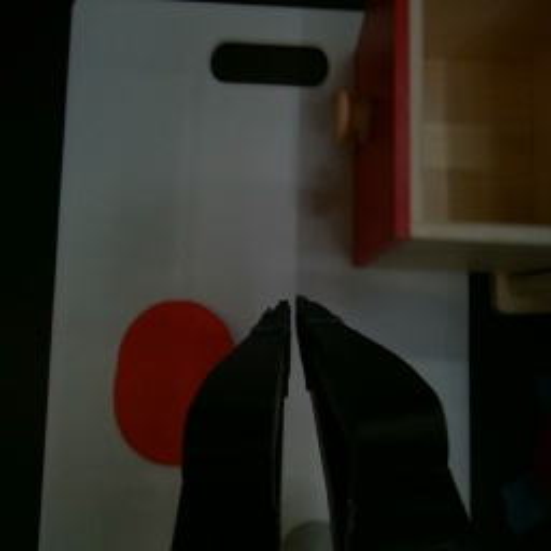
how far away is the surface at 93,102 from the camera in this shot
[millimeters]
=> 239 mm
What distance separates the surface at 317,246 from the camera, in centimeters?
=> 23.3 cm
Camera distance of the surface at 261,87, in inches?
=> 9.5 in
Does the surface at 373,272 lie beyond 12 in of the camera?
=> No
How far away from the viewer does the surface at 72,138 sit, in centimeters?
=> 23.8 cm
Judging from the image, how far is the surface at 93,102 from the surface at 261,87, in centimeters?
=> 12.1 cm
